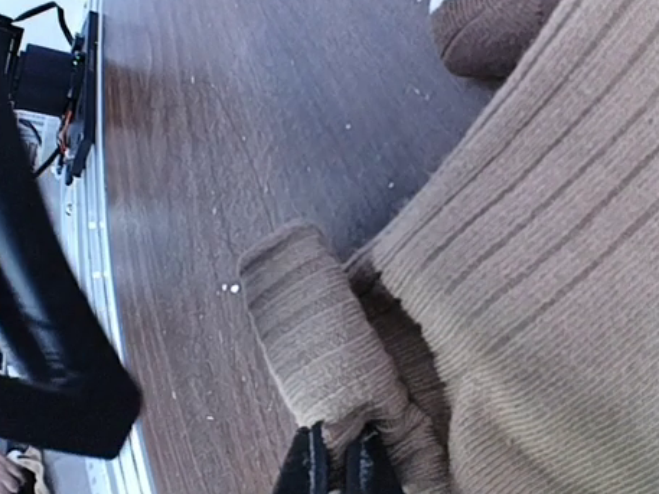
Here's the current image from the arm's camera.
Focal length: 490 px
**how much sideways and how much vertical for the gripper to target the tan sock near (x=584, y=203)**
right by 3.6 cm, up by 5.8 cm

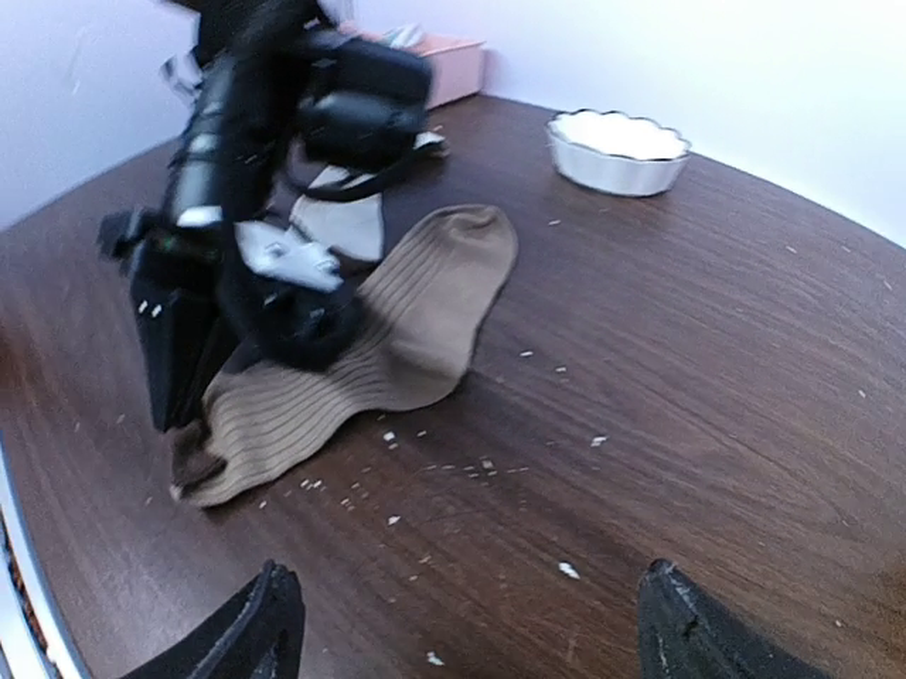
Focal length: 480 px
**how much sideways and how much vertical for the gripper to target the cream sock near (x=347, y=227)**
left by 8.7 cm, up by 2.3 cm

